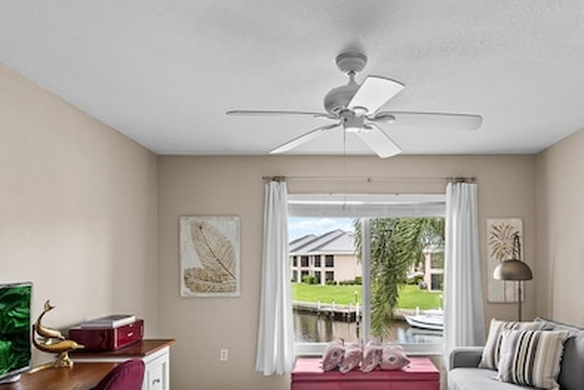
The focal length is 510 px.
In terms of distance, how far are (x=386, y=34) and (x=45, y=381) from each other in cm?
247

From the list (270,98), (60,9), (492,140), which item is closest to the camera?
(60,9)

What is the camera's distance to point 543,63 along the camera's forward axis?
2.67 m

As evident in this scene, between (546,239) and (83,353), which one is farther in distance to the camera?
(546,239)

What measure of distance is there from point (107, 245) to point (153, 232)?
0.96m

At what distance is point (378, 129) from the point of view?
9.29 feet

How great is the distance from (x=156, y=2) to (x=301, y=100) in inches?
52.4

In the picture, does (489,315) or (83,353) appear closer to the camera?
(83,353)

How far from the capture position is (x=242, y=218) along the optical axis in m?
5.12

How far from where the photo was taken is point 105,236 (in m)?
4.11

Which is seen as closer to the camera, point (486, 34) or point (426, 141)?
point (486, 34)

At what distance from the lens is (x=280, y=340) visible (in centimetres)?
490

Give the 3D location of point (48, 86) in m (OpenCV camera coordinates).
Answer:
(-1.46, -0.64, 3.31)

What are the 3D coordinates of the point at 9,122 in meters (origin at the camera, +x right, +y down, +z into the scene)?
(-1.54, -0.39, 3.00)

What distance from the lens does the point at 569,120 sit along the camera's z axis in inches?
148

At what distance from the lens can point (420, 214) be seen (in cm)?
507

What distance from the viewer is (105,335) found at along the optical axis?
3.43 m

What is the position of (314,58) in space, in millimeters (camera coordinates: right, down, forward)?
(129, -700, 2699)

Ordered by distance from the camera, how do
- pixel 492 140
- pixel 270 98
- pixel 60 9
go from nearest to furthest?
1. pixel 60 9
2. pixel 270 98
3. pixel 492 140

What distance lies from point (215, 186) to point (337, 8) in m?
3.23

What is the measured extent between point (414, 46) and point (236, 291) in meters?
3.25

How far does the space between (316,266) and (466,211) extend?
64.0 inches

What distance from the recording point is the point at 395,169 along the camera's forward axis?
5.09 metres
